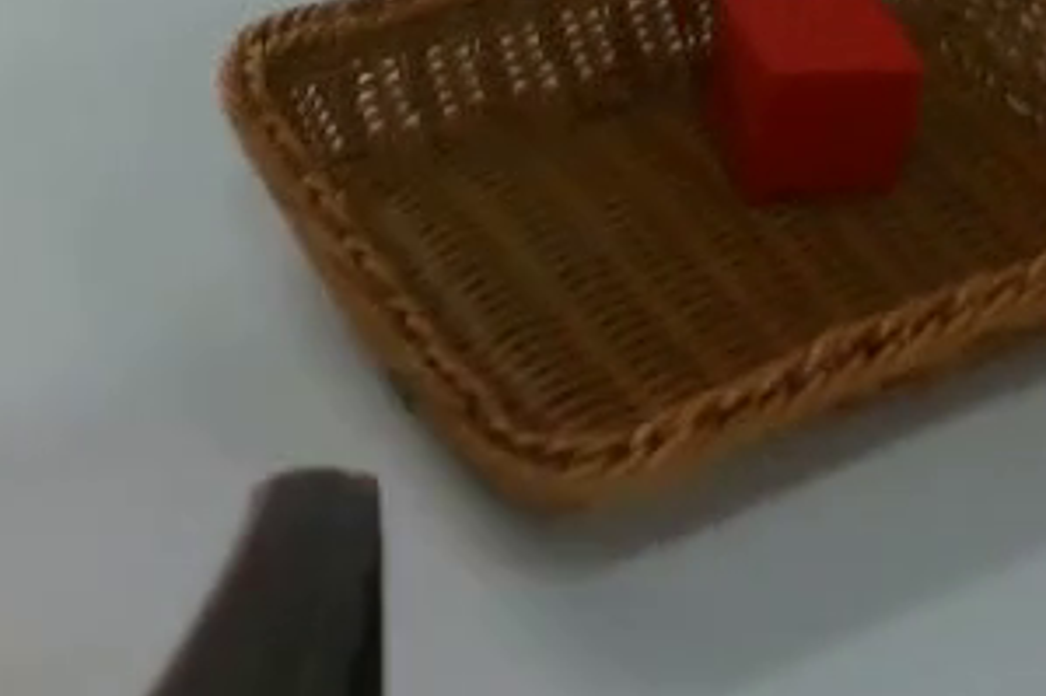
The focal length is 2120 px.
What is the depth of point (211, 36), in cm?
72.8
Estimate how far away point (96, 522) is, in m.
0.57
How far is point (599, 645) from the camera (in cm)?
54.7
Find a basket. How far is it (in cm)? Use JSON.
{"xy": [484, 152], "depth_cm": 66.9}
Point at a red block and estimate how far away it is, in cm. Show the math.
Location: (816, 71)
Endpoints: (708, 90), (918, 90)
Size in the image = 918 - 708 = 210 px
True size ≈ 6.5 cm
Depth = focal length * true size / size in the image = 2120 * 6.5 / 210 = 65.6 cm
